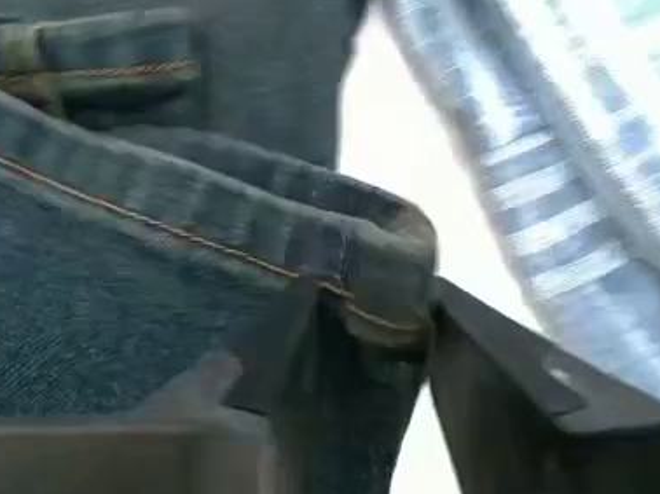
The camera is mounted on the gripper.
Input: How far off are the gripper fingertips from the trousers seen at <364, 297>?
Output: I'd put it at 1.3cm.
